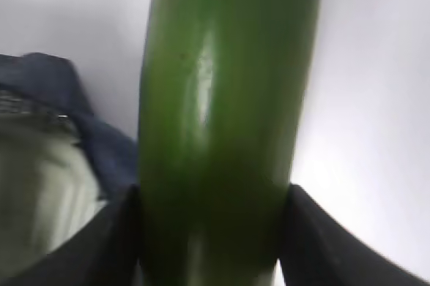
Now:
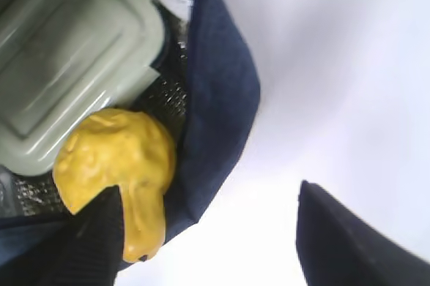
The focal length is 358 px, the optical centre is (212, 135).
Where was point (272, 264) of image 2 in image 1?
out of view
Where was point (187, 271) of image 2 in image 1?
out of view
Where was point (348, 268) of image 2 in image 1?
on the gripper
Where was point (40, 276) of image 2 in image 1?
on the gripper
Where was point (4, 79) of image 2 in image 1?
out of view
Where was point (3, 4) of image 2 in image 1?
out of view
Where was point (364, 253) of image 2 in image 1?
on the gripper
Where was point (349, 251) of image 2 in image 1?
on the gripper
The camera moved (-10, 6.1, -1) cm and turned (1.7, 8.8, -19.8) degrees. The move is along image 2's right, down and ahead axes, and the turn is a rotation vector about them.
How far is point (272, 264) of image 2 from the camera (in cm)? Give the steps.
Same point in image 1: out of view, so can't triangulate
Depth by eye ≈ 28.7 cm
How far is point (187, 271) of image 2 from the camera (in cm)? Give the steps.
Same point in image 1: out of view, so can't triangulate
Depth by eye ≈ 29.4 cm
